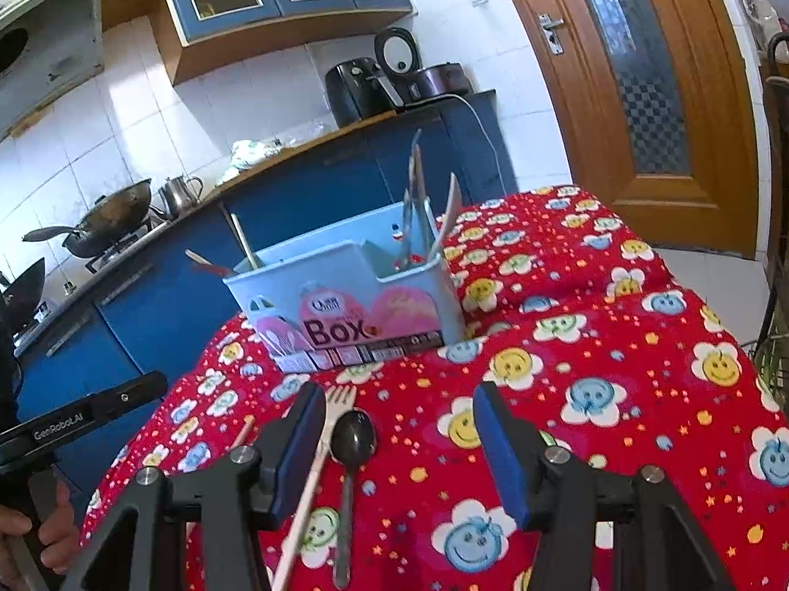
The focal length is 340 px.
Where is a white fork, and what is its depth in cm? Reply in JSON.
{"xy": [341, 396], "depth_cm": 24.3}
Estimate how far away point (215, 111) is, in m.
1.035
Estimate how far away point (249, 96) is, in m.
1.109
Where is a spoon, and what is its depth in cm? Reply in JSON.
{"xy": [354, 442], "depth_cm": 19.9}
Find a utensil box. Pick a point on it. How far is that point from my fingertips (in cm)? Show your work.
Where the fingertips would meet: at (400, 396), depth ≈ 12.9 cm
Utensil box: at (329, 298), depth ≈ 26.1 cm
Ahead = object depth - fingertip depth = 26.1 - 12.9 = 13.2 cm
Right of the fingertips ≈ -5.4 cm
Down from the fingertips ≈ -3.9 cm
Distance = sqrt(ahead^2 + right^2 + down^2) = sqrt(13.2^2 + (-5.4)^2 + (-3.9)^2) = 14.8 cm
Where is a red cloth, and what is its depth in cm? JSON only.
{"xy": [671, 394], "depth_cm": 14.1}
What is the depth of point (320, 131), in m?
1.055
